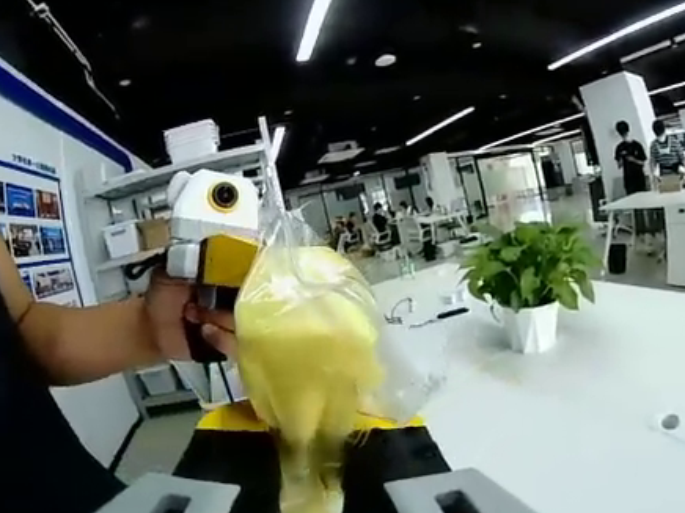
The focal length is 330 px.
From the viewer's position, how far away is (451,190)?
5433 mm

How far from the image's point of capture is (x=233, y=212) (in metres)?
0.249

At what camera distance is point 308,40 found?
2.213 meters

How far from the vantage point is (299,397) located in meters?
0.079

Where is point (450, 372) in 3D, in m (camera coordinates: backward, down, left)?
(-0.748, 0.283, -0.267)

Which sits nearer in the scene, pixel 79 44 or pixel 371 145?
pixel 79 44

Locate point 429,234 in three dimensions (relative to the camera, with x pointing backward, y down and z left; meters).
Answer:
(-5.587, -0.375, -1.510)

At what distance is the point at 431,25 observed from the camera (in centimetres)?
247.5

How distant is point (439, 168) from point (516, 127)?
176.3 cm

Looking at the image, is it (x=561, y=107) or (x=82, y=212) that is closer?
(x=82, y=212)

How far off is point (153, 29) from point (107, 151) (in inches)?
54.79

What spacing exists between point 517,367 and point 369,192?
206.91 inches

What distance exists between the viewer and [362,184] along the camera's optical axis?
5718 mm

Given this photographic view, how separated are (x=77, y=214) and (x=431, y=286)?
7.866ft

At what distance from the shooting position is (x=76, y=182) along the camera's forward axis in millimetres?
1849

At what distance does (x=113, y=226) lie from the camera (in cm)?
197.3

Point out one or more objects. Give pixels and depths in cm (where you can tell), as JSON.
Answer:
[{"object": "soft yellow block", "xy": [307, 352], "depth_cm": 7.8}, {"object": "smooth white table", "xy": [624, 414]}, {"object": "leafy green plant", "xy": [530, 265], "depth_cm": 64.7}]
